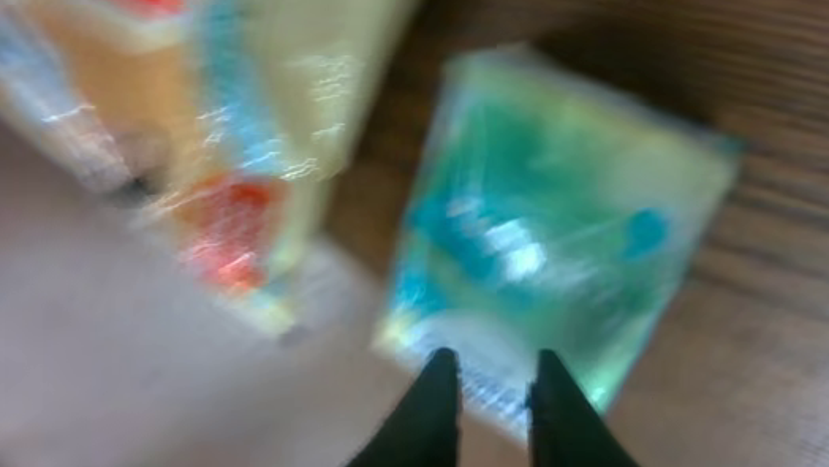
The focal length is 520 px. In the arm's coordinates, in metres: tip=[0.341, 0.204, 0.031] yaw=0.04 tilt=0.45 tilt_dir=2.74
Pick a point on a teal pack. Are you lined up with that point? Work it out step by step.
Teal pack: at (571, 186)
Where the gripper would land: (517, 341)
Error right in the picture ≈ 0.010 m
Error up in the picture ≈ 0.034 m
Picture right, in the arm's axes = (cos(yaw), sin(yaw)) = (cos(0.04), sin(0.04)) = (0.999, 0.040)
Picture up, in the arm's axes = (-sin(yaw), cos(yaw)) = (-0.040, 0.999)
Move = error right × picture right + error up × picture up = 0.010 × (0.999, 0.040) + 0.034 × (-0.040, 0.999) = (0.009, 0.034) m
Goal = tip + move = (0.341, 0.204) + (0.009, 0.034) = (0.350, 0.238) m
Distance to move = √(0.009² + 0.034²) = 0.035 m
Lined up (within 0.02 m)? 0.035 ≥ 0.02, so no
